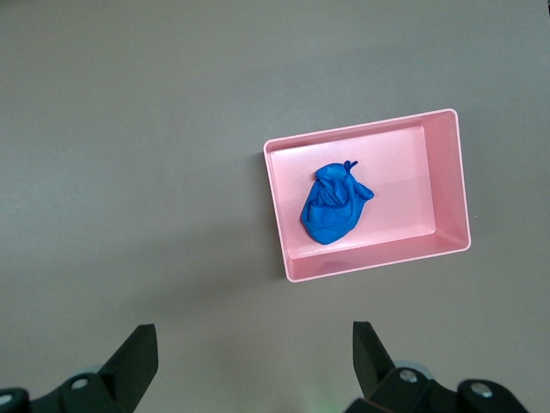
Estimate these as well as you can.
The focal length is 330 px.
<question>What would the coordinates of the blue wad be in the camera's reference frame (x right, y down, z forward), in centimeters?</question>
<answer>(10.3, 0.1, 61.4)</answer>
